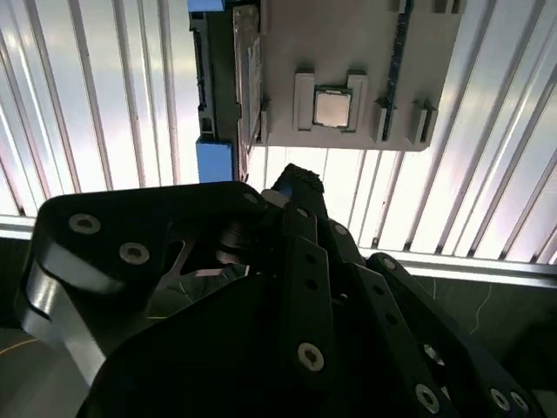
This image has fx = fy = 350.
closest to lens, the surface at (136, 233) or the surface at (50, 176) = The surface at (136, 233)
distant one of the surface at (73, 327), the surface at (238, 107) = The surface at (238, 107)
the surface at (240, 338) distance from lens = 7 cm
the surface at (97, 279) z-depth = 7 cm
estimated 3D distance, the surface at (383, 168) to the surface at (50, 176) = 38 cm
